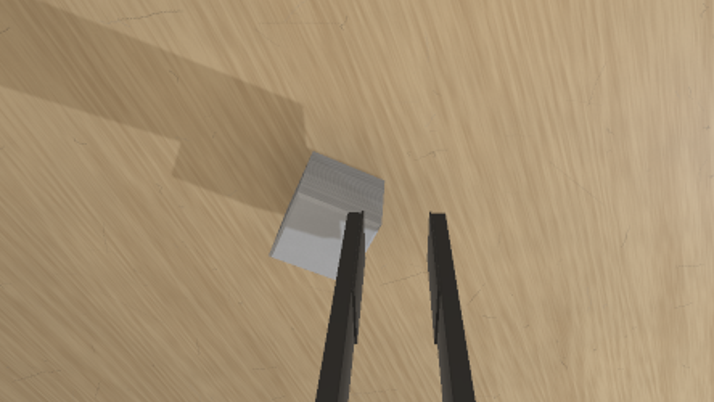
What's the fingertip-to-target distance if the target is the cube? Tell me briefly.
My estimate: 2.6 centimetres.
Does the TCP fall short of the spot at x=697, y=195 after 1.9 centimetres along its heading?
Yes
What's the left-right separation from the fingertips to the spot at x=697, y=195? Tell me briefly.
12.9 centimetres right to line up with the spot at x=697, y=195.
